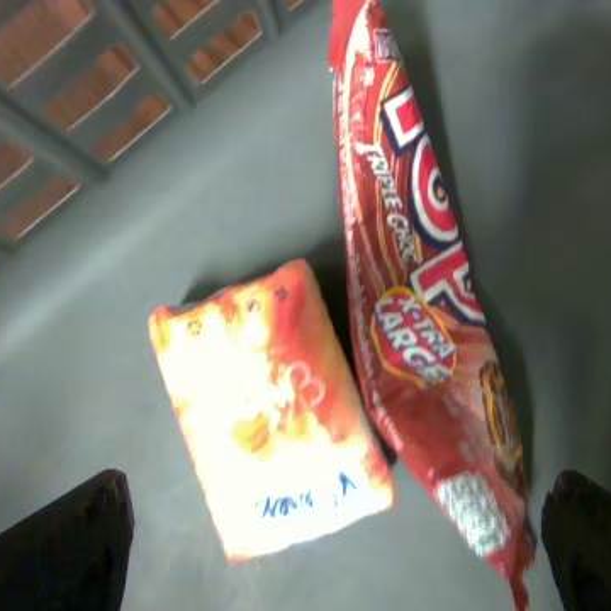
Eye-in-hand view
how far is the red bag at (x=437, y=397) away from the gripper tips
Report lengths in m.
0.068 m
